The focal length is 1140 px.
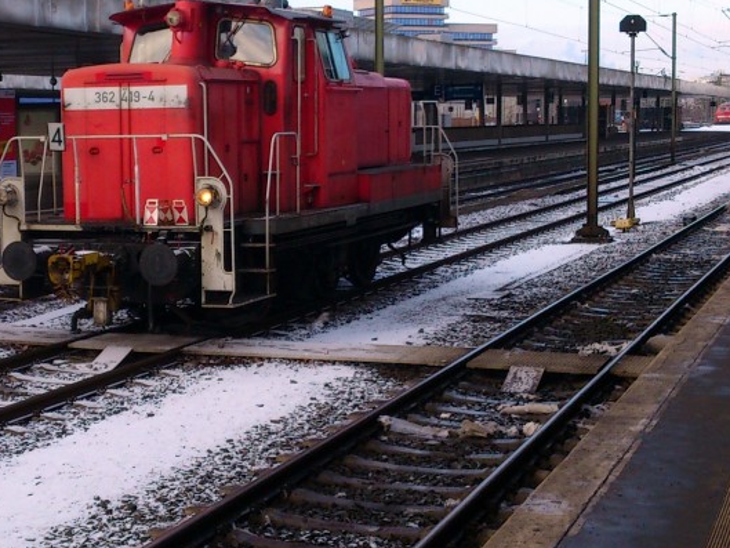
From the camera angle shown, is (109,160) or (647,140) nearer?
(109,160)

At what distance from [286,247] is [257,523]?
4748 millimetres

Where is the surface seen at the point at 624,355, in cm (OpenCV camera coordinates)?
(206, 64, 945)

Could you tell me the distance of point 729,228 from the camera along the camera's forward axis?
20961 mm

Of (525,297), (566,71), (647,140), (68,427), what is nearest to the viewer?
(68,427)

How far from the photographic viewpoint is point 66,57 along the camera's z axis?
26599 mm

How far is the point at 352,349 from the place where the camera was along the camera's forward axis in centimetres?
994

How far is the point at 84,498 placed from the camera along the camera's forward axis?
6113 mm

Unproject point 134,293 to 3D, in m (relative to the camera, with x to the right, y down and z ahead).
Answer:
(-2.04, 0.17, 9.99)

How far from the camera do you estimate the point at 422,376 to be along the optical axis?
9305 mm

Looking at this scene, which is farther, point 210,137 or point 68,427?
point 210,137

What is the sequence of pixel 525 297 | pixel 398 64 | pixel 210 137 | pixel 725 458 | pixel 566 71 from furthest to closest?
pixel 566 71 → pixel 398 64 → pixel 525 297 → pixel 210 137 → pixel 725 458

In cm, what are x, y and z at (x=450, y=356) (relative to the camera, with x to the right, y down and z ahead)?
(69, 68, 957)

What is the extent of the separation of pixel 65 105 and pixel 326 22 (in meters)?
2.67

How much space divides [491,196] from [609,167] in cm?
1523

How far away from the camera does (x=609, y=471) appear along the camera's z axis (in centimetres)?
609

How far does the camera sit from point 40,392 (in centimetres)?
853

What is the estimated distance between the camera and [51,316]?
471 inches

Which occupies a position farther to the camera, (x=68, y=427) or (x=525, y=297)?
(x=525, y=297)

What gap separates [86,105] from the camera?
1039 cm

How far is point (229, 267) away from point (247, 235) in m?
0.39

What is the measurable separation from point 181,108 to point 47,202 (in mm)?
2040

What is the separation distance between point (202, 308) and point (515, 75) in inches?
1474
